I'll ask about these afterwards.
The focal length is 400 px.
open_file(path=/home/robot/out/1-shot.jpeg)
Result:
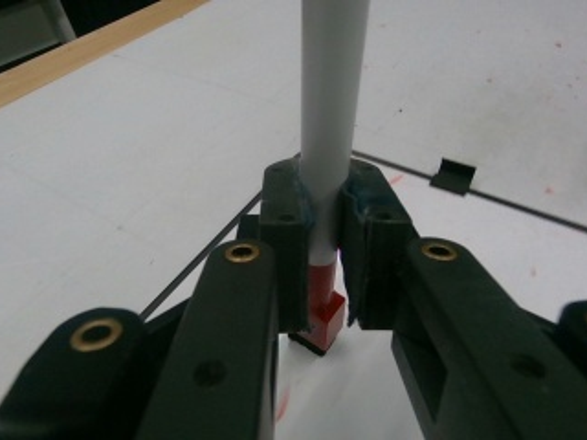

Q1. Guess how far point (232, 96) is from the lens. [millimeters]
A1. 256 mm.

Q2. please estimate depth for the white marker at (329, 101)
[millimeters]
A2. 85 mm.

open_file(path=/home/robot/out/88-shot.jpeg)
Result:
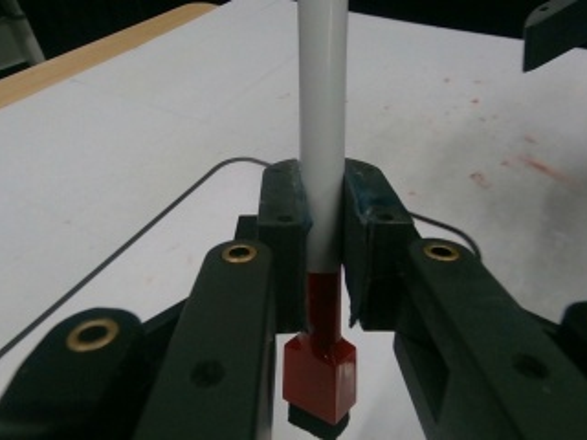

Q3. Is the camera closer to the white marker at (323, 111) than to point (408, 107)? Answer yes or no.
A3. Yes.

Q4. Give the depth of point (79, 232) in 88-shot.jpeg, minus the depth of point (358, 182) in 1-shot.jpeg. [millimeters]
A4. 120 mm.

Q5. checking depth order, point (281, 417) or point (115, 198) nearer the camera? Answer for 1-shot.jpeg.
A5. Point (281, 417).

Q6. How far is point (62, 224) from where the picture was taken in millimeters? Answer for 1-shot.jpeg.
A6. 186 mm.

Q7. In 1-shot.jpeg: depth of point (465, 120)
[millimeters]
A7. 225 mm.

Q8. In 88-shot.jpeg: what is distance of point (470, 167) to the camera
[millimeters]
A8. 255 mm.

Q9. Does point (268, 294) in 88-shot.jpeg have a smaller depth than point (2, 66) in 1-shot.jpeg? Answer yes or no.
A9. Yes.

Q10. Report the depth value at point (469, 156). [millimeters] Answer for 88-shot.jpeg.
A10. 264 mm.

